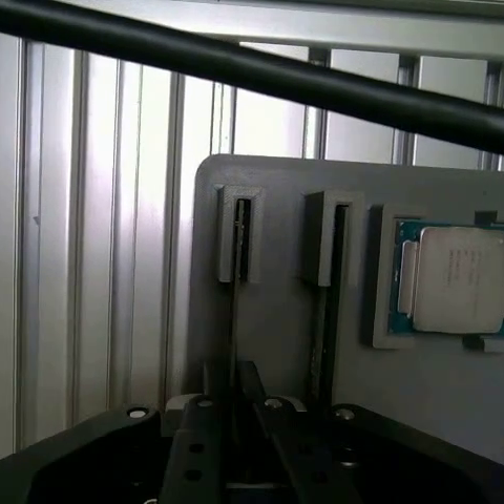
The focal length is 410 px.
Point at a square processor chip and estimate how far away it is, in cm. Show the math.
Location: (455, 272)
Edge pixels: (452, 333), (458, 225)
Apparent size = sqrt((458 - 452)^2 + (333 - 225)^2) = 108 px
Physical size: about 4.3 cm
Depth = focal length * physical size / apparent size = 410 * 4.3 / 108 = 16.3 cm
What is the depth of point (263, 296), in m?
0.172
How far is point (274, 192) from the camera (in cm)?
17.0
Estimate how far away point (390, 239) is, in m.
0.162
